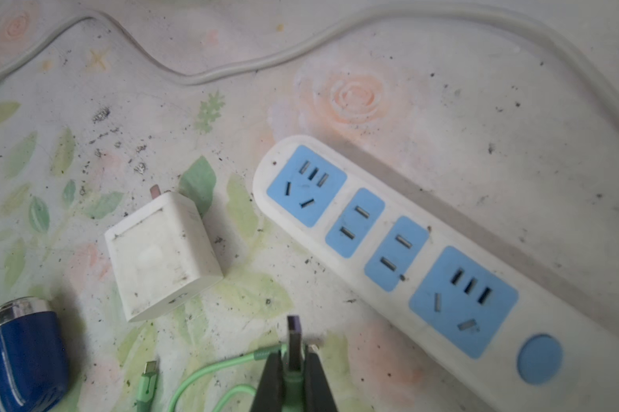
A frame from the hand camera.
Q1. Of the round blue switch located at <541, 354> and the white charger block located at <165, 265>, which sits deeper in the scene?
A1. the white charger block

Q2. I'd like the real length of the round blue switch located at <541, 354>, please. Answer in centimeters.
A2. 2.1 cm

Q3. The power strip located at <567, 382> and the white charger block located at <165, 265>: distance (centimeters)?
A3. 19.5 cm

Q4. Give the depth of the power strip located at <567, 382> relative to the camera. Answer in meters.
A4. 0.107 m

